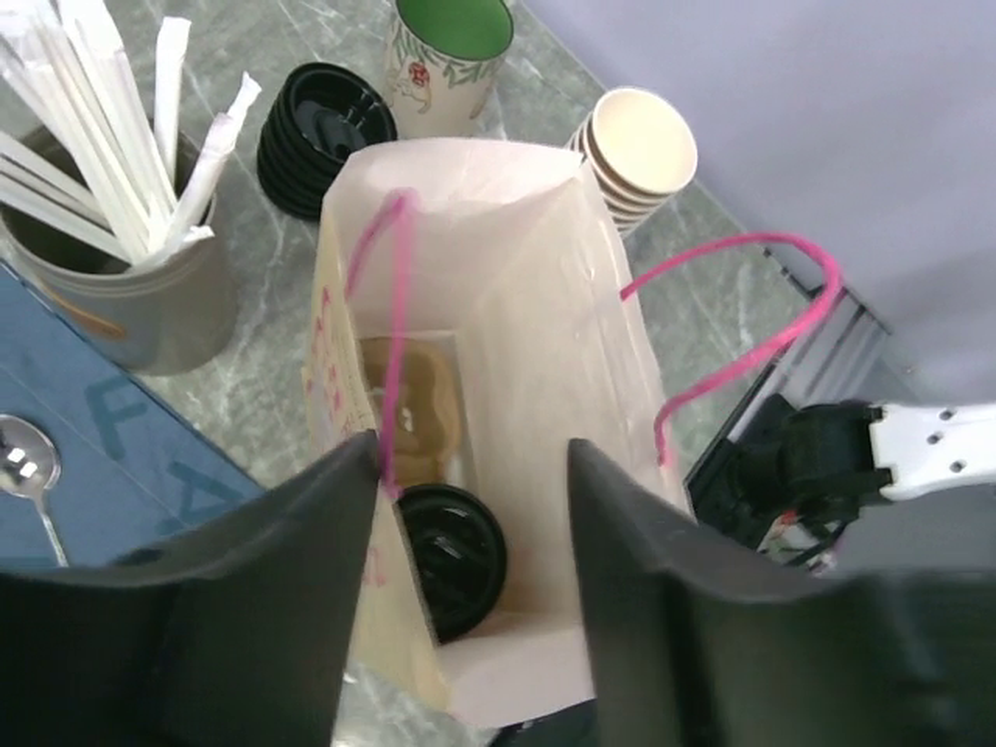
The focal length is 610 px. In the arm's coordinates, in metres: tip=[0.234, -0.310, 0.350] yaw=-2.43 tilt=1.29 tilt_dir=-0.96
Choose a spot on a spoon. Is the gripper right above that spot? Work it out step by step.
Spoon: pixel (28, 458)
Going straight down, the gripper lands at: (339, 564)
Offset right in the image ≈ -0.205 m
Offset up in the image ≈ 0.056 m
Image right, in the arm's axes = (cos(yaw), sin(yaw)) = (cos(-2.43), sin(-2.43)) = (-0.757, -0.653)
Image up, in the arm's axes = (-sin(yaw), cos(yaw)) = (0.653, -0.757)
Move = offset right × image right + offset up × image up = -0.205 × (-0.757, -0.653) + 0.056 × (0.653, -0.757) = (0.192, 0.091) m
Goal = tip + move = (0.234, -0.310) + (0.192, 0.091) = (0.426, -0.219) m
Distance to move = √(0.192² + 0.091²) = 0.212 m
Lined up (within 0.02 m)? 0.212 ≥ 0.02, so no
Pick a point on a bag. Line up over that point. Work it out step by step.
Bag: pixel (503, 265)
Going straight down, the gripper lands at: (339, 564)
Offset right in the image ≈ 0.061 m
Offset up in the image ≈ 0.156 m
Image right, in the arm's axes = (cos(yaw), sin(yaw)) = (cos(-2.43), sin(-2.43)) = (-0.757, -0.653)
Image up, in the arm's axes = (-sin(yaw), cos(yaw)) = (0.653, -0.757)
Move = offset right × image right + offset up × image up = 0.061 × (-0.757, -0.653) + 0.156 × (0.653, -0.757) = (0.056, -0.158) m
Goal = tip + move = (0.234, -0.310) + (0.056, -0.158) = (0.290, -0.468) m
Distance to move = √(0.056² + (-0.158)²) = 0.168 m
Lined up before the move (within 0.02 m)? 0.168 ≥ 0.02, so no
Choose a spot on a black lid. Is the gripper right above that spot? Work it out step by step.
Black lid: pixel (455, 536)
Going straight down, the gripper lands at: (339, 564)
Offset right in the image ≈ 0.052 m
Offset up in the image ≈ 0.008 m
Image right, in the arm's axes = (cos(yaw), sin(yaw)) = (cos(-2.43), sin(-2.43)) = (-0.757, -0.653)
Image up, in the arm's axes = (-sin(yaw), cos(yaw)) = (0.653, -0.757)
Move = offset right × image right + offset up × image up = 0.052 × (-0.757, -0.653) + 0.008 × (0.653, -0.757) = (-0.034, -0.040) m
Goal = tip + move = (0.234, -0.310) + (-0.034, -0.040) = (0.200, -0.350) m
Distance to move = √((-0.034)² + (-0.040)²) = 0.052 m
Lined up (within 0.02 m)? 0.052 ≥ 0.02, so no
